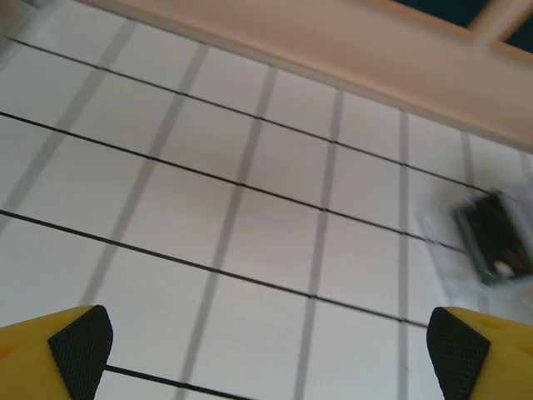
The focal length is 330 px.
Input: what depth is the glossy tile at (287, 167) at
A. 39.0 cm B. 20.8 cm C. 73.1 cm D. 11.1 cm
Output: A.
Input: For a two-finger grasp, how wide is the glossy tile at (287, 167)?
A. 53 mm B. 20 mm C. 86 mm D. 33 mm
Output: C.
